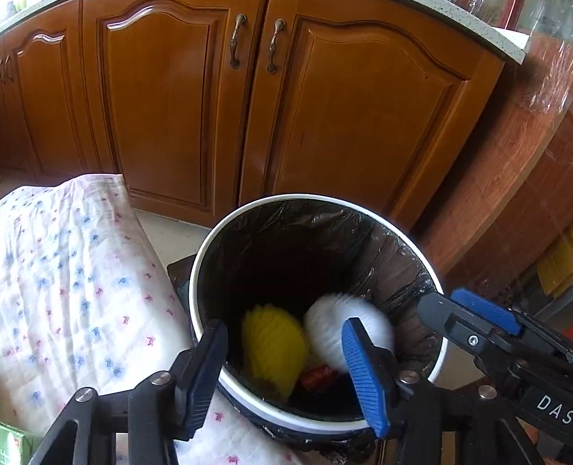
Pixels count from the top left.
From the lens, the point at (246, 393) is about 143 mm away.
From the lens, the point at (147, 58) is about 423 mm away.
From the lens, the point at (180, 404) is about 64 mm away.
From the lens, the point at (346, 222) is about 274 mm away.
From the lens, the point at (359, 182) is about 615 mm away.
